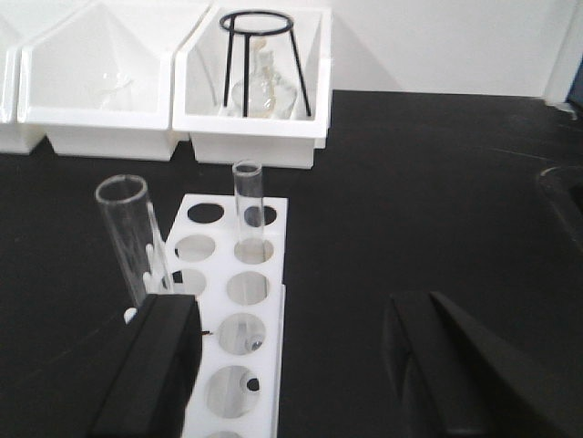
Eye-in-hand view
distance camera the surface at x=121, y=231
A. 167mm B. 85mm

A.

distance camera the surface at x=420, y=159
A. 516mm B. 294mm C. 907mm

A.

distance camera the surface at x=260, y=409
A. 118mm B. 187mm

B.

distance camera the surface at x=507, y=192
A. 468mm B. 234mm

A.

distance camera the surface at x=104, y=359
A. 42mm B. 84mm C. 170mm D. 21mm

B.

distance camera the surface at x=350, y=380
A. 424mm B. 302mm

B.

